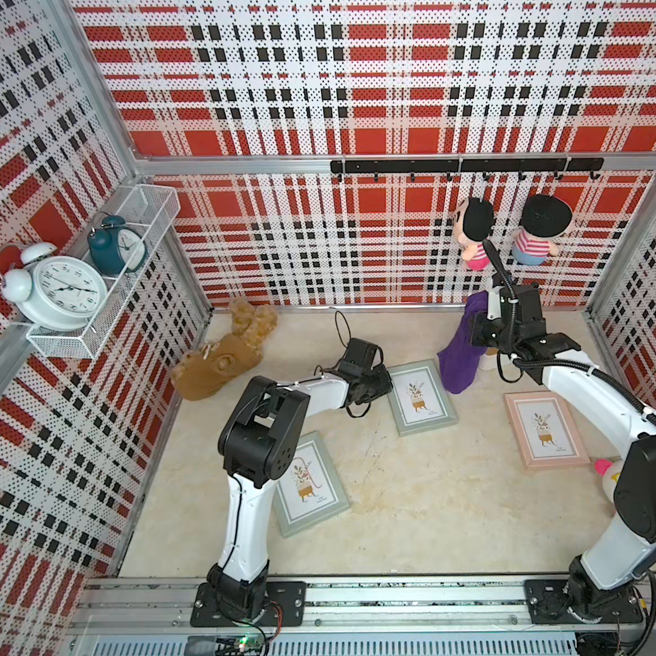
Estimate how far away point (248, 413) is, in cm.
58.0
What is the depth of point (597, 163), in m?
0.901
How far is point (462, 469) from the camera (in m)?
0.922
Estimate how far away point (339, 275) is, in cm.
121.3
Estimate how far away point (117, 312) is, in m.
0.718
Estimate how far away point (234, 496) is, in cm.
59.4
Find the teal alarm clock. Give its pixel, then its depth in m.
(116, 248), 0.721 m
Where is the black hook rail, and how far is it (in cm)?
(556, 165), 90.1 cm
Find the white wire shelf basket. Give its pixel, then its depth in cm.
(151, 210), 92.1 cm
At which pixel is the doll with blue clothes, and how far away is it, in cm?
(543, 217), 93.9 cm
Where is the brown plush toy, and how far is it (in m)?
(200, 371), 0.988 m
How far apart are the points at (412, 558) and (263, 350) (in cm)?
64.2
